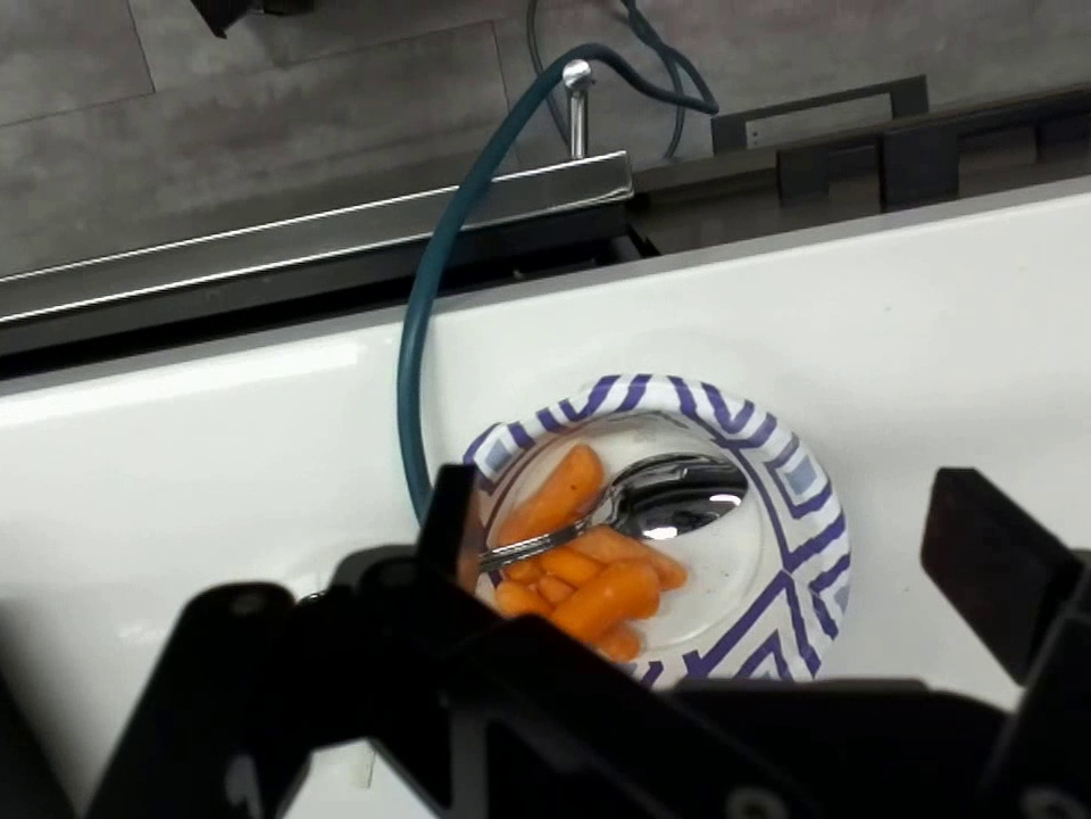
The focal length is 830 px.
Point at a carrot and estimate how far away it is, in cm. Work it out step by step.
Position in the image: (559, 496)
Opposite edges: (519, 541), (599, 459)
Apparent size = sqrt((599 - 519)^2 + (541 - 459)^2) = 115 px
Physical size: about 4.3 cm
Distance from the camera = focal length * physical size / apparent size = 830 * 4.3 / 115 = 31.0 cm
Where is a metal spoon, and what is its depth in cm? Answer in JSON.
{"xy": [680, 496], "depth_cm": 31.1}
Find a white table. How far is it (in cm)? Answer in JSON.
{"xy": [1060, 342], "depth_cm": 29.9}
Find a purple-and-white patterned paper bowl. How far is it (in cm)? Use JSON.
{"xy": [817, 551], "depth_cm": 28.8}
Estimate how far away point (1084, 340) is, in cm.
29.9
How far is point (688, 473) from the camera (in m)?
0.309
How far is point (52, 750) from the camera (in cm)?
36.9
